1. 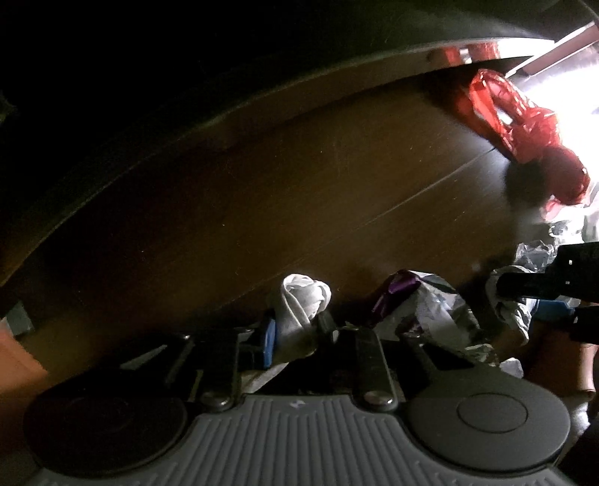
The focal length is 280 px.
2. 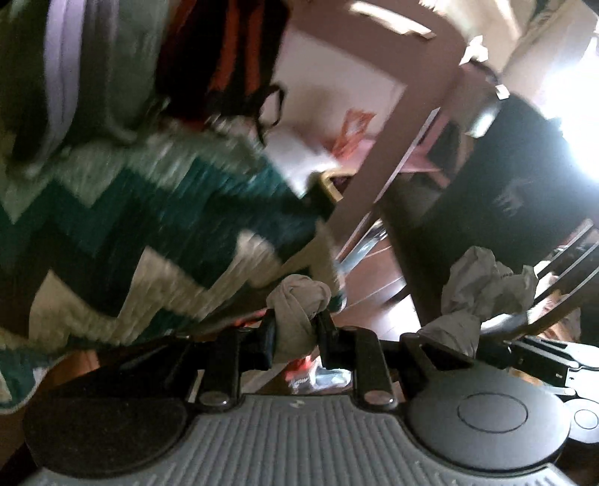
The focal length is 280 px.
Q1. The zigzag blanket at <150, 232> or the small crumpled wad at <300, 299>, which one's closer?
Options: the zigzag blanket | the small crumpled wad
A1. the small crumpled wad

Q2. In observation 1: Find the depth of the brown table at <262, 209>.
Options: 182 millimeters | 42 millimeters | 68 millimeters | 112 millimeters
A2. 182 millimeters

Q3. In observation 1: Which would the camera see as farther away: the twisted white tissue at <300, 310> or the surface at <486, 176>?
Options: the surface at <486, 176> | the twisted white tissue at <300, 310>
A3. the surface at <486, 176>

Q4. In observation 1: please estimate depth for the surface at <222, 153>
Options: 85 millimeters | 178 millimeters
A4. 178 millimeters

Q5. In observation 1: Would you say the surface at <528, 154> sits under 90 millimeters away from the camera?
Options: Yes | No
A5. No

